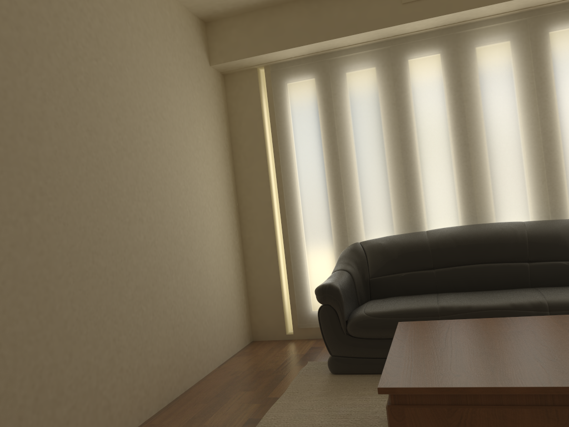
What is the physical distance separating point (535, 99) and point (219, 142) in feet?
8.84

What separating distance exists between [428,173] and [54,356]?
3.16 m

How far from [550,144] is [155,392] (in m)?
3.50

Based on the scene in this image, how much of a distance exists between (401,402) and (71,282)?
1729 mm

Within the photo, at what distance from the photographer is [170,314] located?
3415mm

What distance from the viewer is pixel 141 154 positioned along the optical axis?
329 centimetres

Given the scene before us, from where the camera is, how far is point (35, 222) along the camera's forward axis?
7.74 ft

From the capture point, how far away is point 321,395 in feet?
10.2

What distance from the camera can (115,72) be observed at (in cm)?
311

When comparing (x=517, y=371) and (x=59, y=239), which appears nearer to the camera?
(x=517, y=371)

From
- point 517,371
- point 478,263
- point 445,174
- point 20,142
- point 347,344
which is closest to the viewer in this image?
point 517,371

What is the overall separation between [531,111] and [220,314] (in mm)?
3046

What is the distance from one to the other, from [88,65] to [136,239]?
42.3 inches

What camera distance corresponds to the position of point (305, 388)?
3.25 m

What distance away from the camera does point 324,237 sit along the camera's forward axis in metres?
4.51

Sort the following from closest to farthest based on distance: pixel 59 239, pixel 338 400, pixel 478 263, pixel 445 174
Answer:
pixel 59 239, pixel 338 400, pixel 478 263, pixel 445 174

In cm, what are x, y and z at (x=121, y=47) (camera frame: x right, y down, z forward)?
(-106, -108, 320)

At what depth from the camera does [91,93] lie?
286 centimetres

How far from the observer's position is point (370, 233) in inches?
173

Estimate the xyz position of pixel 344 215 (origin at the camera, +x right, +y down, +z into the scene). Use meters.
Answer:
(0.55, 0.02, 4.45)

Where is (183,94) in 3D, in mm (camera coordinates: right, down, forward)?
(-812, -955, 3947)

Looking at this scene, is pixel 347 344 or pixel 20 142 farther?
pixel 347 344

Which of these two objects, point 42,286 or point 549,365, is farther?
point 42,286
